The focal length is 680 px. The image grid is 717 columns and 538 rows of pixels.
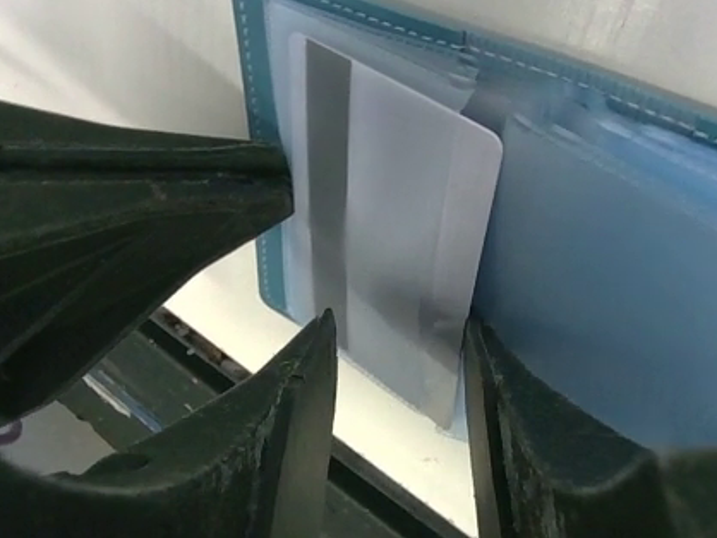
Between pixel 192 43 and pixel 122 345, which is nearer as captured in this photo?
pixel 192 43

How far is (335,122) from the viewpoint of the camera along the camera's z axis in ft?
0.486

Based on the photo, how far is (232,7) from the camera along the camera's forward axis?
6.12 inches

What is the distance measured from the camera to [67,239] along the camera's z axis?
127 mm

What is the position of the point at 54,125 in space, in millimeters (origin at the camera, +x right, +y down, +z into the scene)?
(-58, -28, 134)

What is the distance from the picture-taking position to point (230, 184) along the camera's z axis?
0.499 feet

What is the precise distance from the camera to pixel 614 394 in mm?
141

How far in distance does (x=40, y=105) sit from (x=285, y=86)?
0.126 meters

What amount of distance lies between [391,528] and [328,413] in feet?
0.450

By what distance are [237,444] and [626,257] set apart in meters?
0.080

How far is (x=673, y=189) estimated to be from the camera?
0.112m

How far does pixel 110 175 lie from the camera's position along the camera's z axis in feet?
0.451

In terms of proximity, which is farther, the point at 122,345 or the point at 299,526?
the point at 122,345

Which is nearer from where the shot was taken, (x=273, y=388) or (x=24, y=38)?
(x=273, y=388)

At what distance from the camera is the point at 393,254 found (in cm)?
15.9

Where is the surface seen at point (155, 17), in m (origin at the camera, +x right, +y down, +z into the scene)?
(-0.052, -0.064, 0.175)

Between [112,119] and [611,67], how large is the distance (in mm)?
159
